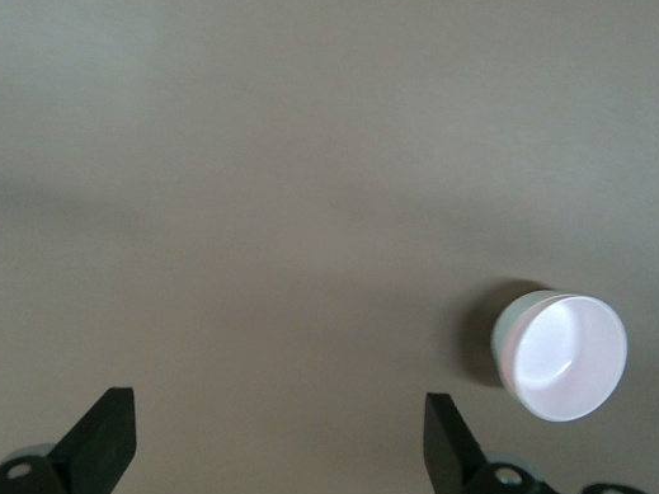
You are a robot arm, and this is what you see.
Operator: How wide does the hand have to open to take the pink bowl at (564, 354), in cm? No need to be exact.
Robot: My estimate is 12 cm.
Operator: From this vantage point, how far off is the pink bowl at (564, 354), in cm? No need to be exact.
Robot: Looks like 47 cm.
